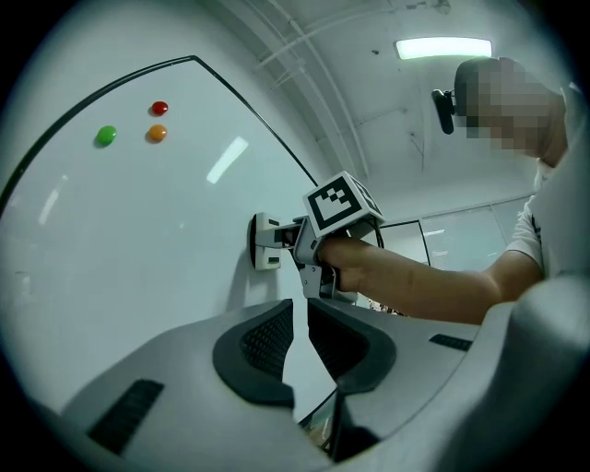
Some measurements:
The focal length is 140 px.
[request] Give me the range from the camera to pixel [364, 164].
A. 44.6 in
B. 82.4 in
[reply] B
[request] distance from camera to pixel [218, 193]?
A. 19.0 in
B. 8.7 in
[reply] B
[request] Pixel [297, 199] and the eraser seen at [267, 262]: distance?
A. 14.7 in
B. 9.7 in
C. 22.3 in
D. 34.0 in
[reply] B
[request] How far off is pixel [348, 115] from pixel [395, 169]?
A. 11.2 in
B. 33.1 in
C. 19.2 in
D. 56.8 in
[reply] D
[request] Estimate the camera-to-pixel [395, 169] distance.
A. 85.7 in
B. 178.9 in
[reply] A
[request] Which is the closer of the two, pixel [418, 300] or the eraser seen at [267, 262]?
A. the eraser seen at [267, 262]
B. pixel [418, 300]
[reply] B
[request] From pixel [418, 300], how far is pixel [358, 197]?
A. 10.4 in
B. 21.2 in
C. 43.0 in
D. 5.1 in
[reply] D
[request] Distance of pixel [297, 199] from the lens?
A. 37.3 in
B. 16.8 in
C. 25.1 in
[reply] B
